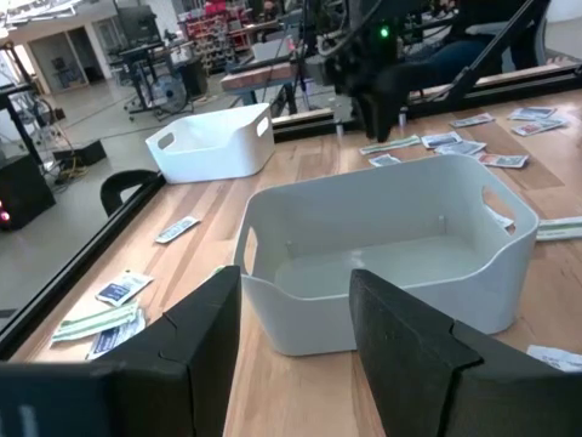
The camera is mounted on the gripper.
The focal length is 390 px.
Of the spot at pixel column 392, row 148 and the spot at pixel column 123, row 119, which is a longer way from the camera? The spot at pixel column 123, row 119.
Work out how far the spot at pixel column 375, row 248 is from the camera's viewpoint. (in inches) 15.3 inches.
What is the distance between the camera and the spot at pixel column 209, row 193 (inches)? 24.0 inches.
Is the spot at pixel column 17, row 233 in front of the spot at pixel column 108, row 131, as seen from the camera? Yes or no? Yes.
Let me know the depth of the spot at pixel column 318, row 380. (in inches) 10.8 inches.
How far apart are the spot at pixel column 108, row 131 and the spot at pixel column 318, row 380 in real space, point to point (inches)? 159.1 inches.
How long would a straight line from the spot at pixel column 17, row 233 to the spot at pixel column 209, row 193 be (inches)? 117.5 inches.
